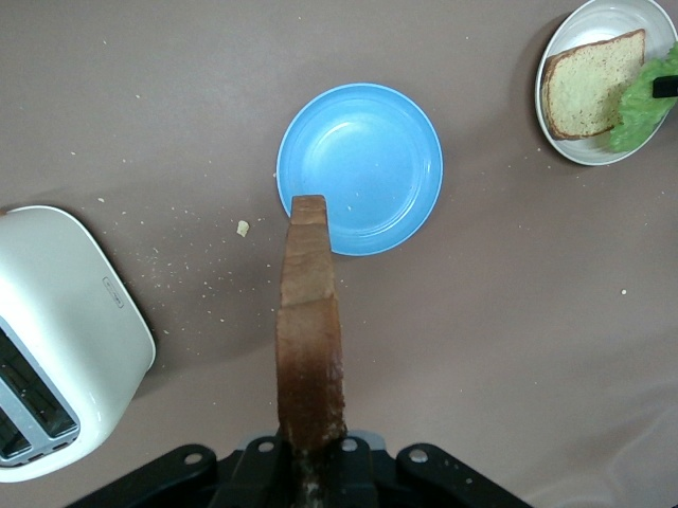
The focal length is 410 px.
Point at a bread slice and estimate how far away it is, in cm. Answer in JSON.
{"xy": [587, 78], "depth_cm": 49.2}
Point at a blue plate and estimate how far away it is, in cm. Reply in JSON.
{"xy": [361, 147], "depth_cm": 48.6}
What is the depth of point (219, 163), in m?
0.47
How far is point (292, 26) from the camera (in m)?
0.44
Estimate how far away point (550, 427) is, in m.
0.68
